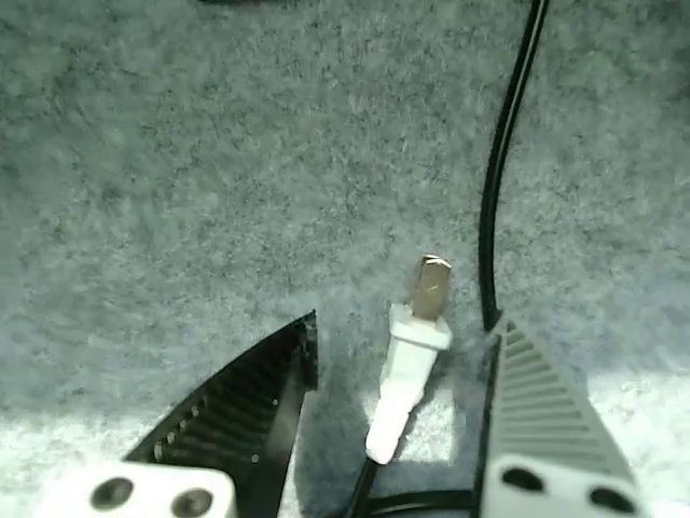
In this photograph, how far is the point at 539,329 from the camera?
0.441 feet

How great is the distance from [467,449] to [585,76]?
10.6cm

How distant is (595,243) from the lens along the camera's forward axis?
0.434 feet

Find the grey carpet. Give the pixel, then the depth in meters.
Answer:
(184, 162), 0.127 meters

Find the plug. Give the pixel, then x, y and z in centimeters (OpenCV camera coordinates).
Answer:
(409, 362), at (1.7, 2.7, 12.9)

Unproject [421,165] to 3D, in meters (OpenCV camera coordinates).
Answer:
(0.020, -0.025, 0.129)

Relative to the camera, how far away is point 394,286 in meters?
0.132

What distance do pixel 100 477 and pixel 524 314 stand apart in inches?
4.20

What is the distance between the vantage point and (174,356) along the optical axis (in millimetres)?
132

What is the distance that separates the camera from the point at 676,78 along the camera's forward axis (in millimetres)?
128

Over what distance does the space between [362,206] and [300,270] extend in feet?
0.078

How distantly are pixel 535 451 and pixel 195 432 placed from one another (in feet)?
0.191

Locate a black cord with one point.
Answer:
(495,183)

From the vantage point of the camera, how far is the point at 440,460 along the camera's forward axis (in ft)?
0.453

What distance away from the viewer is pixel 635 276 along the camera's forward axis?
134mm

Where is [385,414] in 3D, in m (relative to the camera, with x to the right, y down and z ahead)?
(0.011, 0.043, 0.133)

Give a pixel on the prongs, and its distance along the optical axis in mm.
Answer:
(431, 285), 130 mm

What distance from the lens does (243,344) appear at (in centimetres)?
13.3
